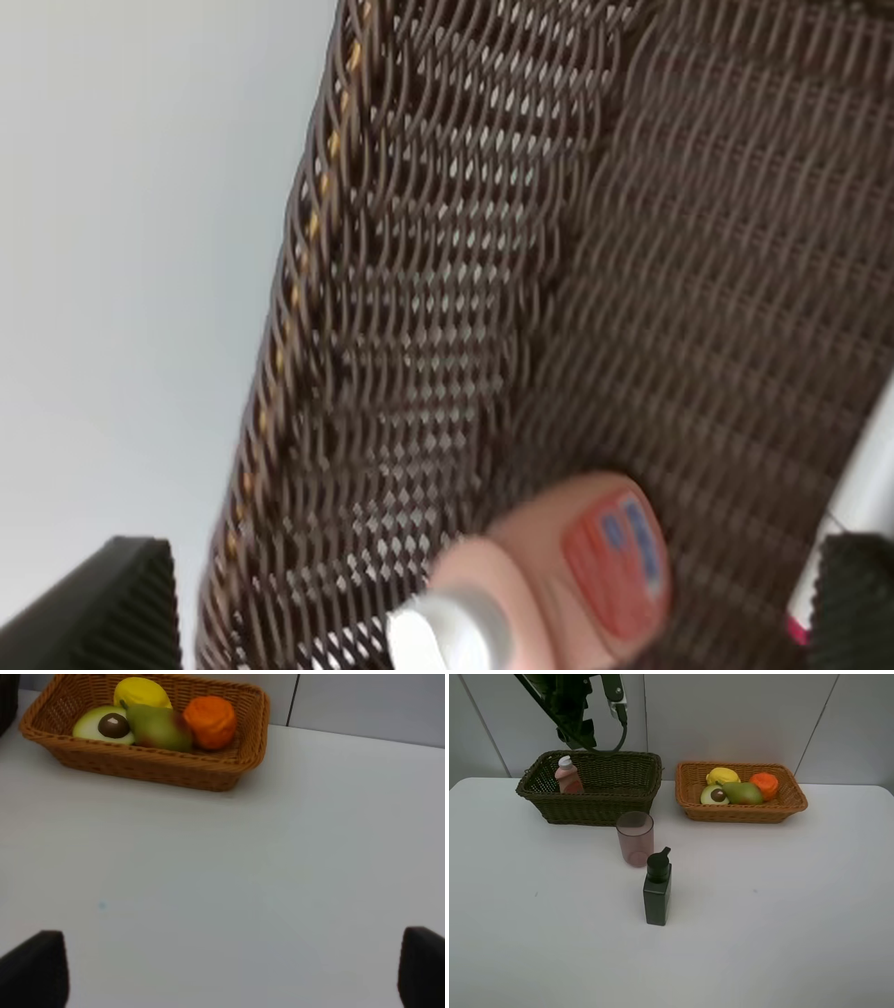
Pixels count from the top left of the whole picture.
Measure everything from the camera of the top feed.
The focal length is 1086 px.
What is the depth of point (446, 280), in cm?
33.6
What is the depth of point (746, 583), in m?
0.33
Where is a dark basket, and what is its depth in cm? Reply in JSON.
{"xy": [422, 321], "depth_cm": 33.6}
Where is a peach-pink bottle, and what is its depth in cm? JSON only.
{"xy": [571, 590], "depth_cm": 29.4}
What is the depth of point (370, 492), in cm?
35.6
